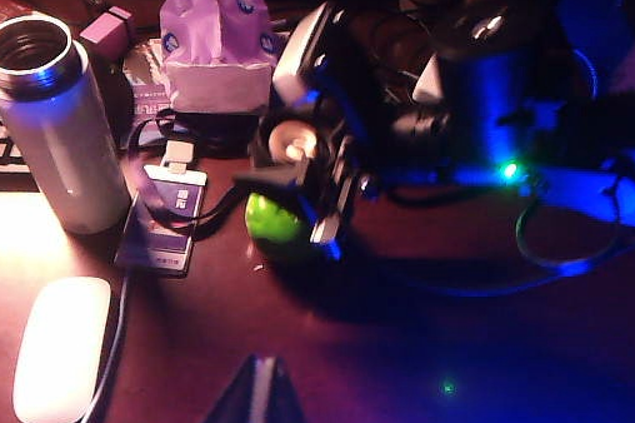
The fingertips would come level with the open white bottle @ (50,124) after a forward move of 11.0 inches.
Seen from the wrist camera, the open white bottle @ (50,124) is offset from the fingertips by 7.0 inches to the left.
